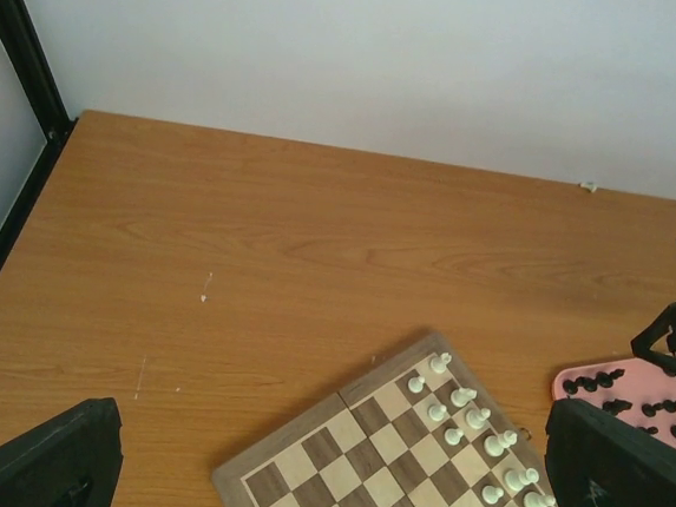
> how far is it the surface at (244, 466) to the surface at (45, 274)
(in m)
0.309 m
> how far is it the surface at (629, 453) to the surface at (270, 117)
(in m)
0.652 m
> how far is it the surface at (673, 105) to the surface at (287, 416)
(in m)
0.654 m
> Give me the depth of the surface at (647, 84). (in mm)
610 mm
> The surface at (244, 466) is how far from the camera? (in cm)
41.1 cm
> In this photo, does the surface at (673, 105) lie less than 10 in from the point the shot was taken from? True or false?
false
